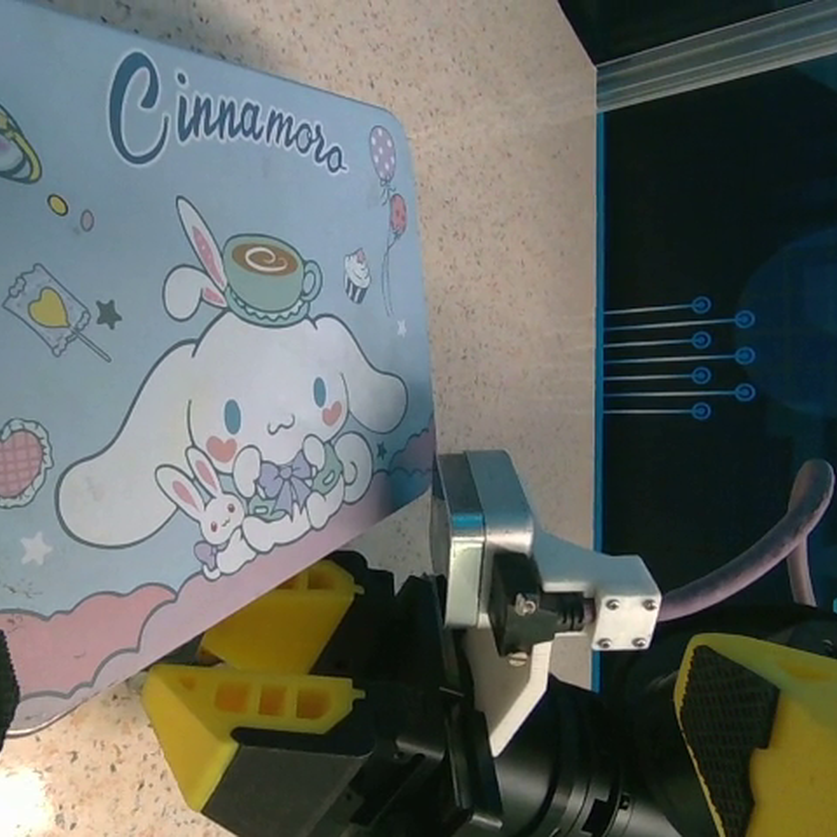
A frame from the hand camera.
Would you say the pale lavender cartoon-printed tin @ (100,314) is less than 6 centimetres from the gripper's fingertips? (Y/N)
N

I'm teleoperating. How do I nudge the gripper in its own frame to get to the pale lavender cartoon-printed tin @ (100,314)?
4.7 centimetres left / 3.1 centimetres up / 5.8 centimetres forward

